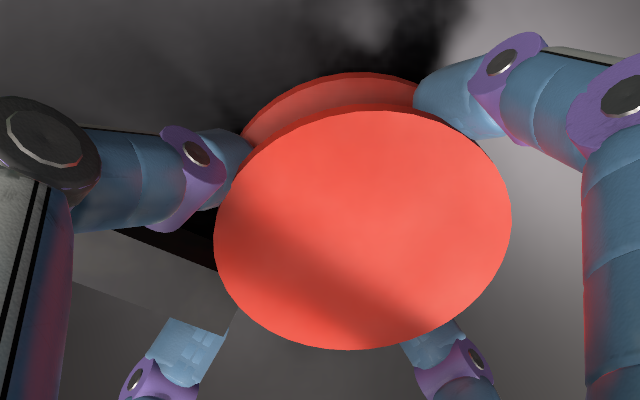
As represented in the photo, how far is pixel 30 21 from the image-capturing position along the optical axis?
151 millimetres

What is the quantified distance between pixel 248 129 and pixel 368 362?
0.13 metres

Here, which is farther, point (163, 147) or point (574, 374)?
point (574, 374)

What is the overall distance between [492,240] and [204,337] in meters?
0.10

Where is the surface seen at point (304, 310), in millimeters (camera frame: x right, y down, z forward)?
(-5, 36, 165)

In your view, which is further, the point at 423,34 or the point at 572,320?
the point at 572,320

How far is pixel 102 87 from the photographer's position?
0.16m

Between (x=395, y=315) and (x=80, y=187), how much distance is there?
0.373 feet

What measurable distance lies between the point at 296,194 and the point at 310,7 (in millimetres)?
58

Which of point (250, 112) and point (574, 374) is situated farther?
point (574, 374)

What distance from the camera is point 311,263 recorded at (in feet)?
0.51

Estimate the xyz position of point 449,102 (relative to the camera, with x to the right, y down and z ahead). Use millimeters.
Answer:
(34, -25, 132)

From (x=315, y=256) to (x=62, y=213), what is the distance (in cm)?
8.5

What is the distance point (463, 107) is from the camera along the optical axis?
128mm

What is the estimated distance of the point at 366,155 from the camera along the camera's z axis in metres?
0.14

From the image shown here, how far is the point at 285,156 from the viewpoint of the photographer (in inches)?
5.27

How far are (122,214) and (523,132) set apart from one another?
86mm

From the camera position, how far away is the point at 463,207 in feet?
0.48

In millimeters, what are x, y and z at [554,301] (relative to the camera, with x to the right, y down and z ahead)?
(102, 44, 220)

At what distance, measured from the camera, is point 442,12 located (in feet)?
0.51

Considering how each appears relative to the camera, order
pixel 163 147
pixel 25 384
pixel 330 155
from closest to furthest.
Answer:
pixel 25 384 → pixel 163 147 → pixel 330 155

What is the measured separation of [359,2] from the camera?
152 mm

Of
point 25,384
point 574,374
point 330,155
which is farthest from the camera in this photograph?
point 574,374
